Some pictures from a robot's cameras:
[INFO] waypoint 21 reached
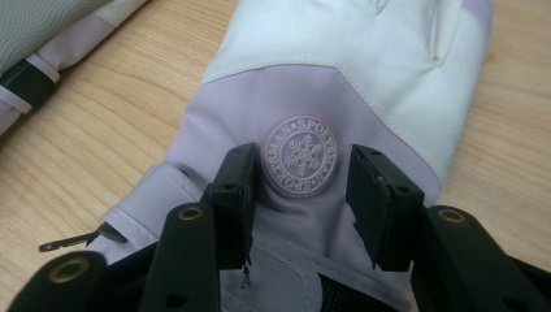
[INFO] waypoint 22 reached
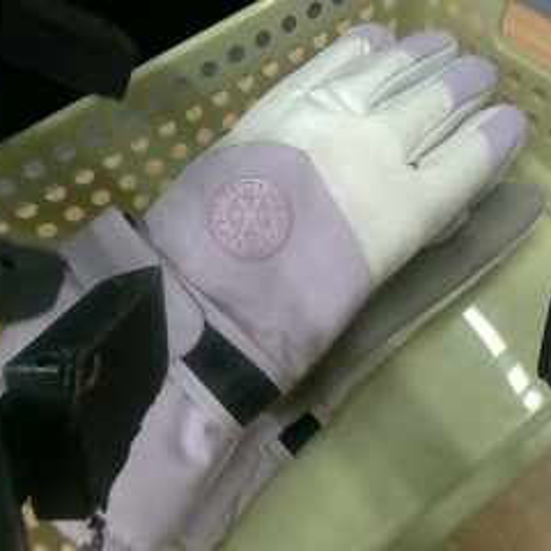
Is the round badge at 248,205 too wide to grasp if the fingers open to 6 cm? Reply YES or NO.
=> NO
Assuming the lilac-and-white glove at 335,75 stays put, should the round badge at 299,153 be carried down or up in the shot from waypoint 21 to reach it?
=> up
